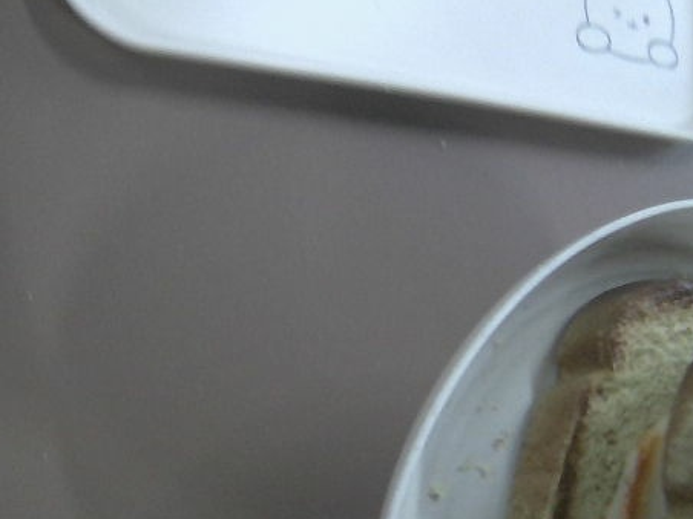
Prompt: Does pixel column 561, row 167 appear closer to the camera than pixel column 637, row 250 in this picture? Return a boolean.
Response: false

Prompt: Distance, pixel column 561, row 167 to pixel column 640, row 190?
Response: 4.5 centimeters

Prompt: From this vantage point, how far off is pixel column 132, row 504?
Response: 22.9 centimeters

